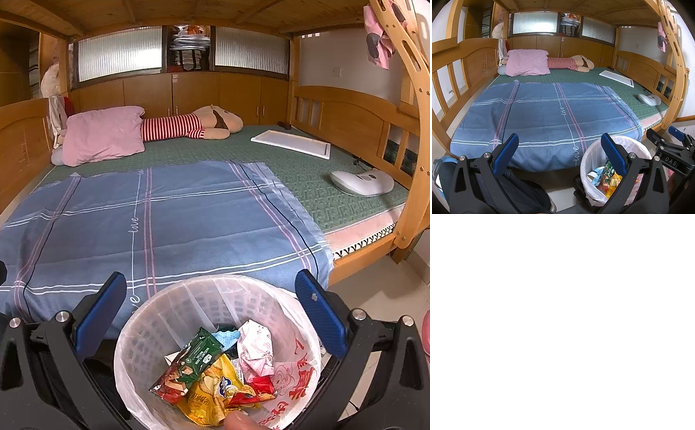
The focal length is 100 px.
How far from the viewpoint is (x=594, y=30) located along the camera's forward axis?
1317mm

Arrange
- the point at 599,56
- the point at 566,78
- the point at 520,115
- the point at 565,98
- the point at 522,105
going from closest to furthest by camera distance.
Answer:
the point at 520,115, the point at 522,105, the point at 565,98, the point at 566,78, the point at 599,56

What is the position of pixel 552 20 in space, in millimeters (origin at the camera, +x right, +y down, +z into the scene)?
(-115, -1345, 1178)

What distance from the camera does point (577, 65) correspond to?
1.237 meters

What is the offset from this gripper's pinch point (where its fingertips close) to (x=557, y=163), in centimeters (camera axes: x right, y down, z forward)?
(-0.5, 18.1, 20.4)

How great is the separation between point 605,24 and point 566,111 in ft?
6.117

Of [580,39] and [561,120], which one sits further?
[580,39]

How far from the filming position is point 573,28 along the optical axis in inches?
54.10

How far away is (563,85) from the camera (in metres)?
0.796

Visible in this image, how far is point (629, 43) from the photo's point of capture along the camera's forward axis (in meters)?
1.174

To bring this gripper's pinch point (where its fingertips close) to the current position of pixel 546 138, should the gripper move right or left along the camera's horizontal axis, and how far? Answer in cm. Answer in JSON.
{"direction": "left", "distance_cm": 4.8}

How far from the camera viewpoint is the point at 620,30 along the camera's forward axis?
4.047 ft

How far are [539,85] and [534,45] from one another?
3.130 ft

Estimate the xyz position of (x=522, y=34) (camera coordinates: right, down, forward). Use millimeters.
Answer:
(-583, -1124, 1214)

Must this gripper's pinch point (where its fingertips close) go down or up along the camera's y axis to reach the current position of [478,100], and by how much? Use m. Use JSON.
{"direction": "up", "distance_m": 0.071}

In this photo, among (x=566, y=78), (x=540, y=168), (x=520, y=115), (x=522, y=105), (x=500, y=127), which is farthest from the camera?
(x=566, y=78)

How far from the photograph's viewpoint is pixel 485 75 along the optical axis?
2.408 feet

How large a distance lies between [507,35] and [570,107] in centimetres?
145.1

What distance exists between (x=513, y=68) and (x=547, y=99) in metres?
0.625

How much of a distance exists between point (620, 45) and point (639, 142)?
6.201 feet

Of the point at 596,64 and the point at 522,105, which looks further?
the point at 596,64

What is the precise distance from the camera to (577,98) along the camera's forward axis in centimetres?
64.6

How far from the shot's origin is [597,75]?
116.8 cm

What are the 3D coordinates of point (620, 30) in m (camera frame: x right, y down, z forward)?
(1.137, -1.412, 1.236)

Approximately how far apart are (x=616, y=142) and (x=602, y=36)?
184.0 centimetres

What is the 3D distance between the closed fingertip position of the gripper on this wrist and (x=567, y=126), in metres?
0.315

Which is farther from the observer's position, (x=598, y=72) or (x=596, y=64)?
(x=596, y=64)
